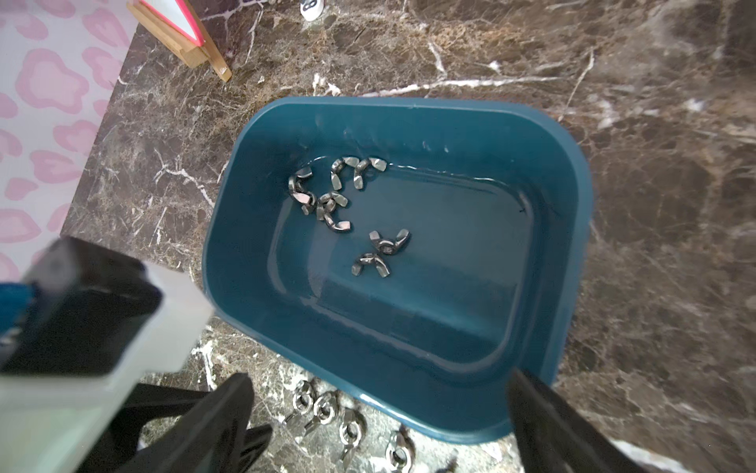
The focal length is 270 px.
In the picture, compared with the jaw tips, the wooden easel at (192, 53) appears higher.
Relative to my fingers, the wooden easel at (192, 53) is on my left.
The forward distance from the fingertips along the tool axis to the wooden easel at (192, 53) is 29 centimeters.
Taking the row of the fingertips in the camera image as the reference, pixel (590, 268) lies above it.
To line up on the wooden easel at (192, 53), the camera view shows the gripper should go up.
